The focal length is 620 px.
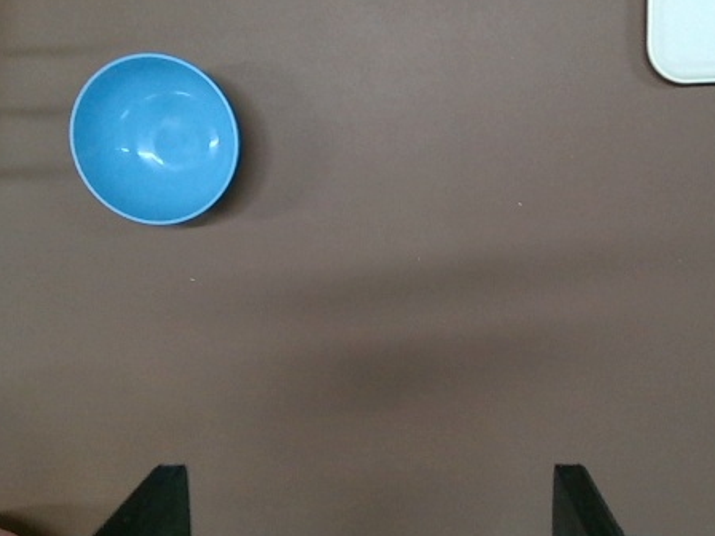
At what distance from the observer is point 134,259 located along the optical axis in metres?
0.574

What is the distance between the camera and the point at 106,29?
0.536m

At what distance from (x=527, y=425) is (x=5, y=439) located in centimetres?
49.6

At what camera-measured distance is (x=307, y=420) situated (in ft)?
1.939

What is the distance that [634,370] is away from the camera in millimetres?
553

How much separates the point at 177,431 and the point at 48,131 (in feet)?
0.969

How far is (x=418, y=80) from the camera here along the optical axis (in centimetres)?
52.0

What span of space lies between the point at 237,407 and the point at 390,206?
9.36 inches

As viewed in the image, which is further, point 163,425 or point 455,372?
point 163,425

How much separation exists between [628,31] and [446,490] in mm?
448

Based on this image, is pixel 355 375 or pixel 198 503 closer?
pixel 355 375

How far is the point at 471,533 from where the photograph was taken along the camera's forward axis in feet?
1.969

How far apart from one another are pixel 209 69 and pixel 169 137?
2.68 inches

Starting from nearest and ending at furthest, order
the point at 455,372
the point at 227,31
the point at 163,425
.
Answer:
the point at 227,31 < the point at 455,372 < the point at 163,425

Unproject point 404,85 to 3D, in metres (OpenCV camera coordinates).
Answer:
(0.041, -0.156, 0.522)

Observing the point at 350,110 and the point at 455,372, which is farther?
the point at 455,372

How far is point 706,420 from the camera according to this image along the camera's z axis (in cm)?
55.7

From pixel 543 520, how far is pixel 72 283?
495 millimetres

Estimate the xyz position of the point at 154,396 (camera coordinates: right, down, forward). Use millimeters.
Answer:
(-189, 120, 600)

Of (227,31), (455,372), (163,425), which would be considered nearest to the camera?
(227,31)

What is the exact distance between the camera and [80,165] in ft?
1.665

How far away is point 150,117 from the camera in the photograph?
533 mm

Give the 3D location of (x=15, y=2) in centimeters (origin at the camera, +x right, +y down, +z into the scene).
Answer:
(-28.9, -22.6, 53.9)
